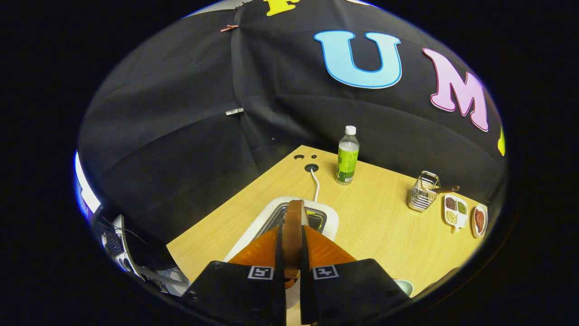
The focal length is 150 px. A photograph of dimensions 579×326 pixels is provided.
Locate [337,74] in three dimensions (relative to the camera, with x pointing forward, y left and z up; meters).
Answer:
(0.444, -0.169, 0.416)

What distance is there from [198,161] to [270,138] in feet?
1.445

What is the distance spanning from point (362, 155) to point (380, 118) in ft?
0.681

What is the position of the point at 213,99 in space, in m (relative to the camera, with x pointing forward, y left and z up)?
(0.597, 0.410, 0.404)

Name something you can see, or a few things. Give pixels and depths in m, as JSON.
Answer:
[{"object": "pale wooden bench", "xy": [384, 217], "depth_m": 0.348}, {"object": "white toaster", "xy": [328, 222], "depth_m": 0.193}]

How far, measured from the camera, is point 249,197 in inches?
19.73

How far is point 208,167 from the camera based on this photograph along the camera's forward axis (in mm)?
707

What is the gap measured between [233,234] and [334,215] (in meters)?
0.320

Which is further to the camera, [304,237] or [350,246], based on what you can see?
[350,246]

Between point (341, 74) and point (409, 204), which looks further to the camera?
point (341, 74)

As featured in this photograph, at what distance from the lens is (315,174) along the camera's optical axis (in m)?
0.555

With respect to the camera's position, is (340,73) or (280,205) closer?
(280,205)

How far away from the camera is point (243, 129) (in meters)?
0.812

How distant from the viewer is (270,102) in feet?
2.334

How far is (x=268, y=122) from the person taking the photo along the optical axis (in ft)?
2.546

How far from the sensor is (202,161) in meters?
0.672

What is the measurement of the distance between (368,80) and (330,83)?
15.9cm

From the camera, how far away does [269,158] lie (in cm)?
94.8
